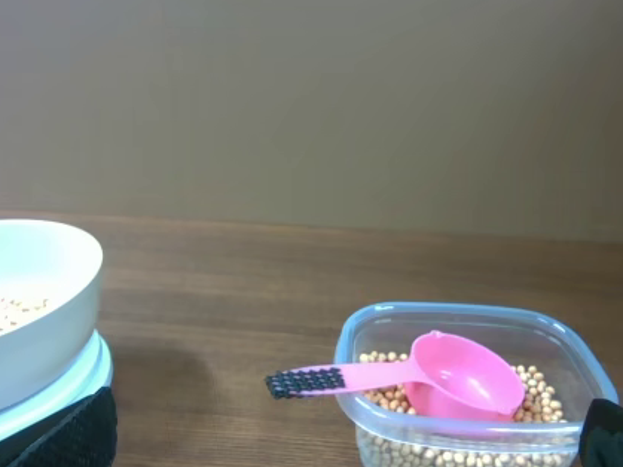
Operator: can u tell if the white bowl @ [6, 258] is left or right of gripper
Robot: The answer is left.
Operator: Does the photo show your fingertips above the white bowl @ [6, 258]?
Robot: No.
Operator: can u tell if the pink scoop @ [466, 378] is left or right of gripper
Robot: The answer is right.
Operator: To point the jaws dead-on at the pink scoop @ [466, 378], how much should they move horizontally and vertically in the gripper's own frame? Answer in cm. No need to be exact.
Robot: The gripper should go 8 cm right and 15 cm down.
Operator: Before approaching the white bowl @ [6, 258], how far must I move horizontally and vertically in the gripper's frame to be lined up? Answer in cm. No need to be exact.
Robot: You'd move 26 cm left and 9 cm down.
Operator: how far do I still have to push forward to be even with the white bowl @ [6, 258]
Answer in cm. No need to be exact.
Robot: 25 cm from the fingertips.
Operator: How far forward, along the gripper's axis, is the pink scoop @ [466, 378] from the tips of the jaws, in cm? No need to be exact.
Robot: 19 cm forward.
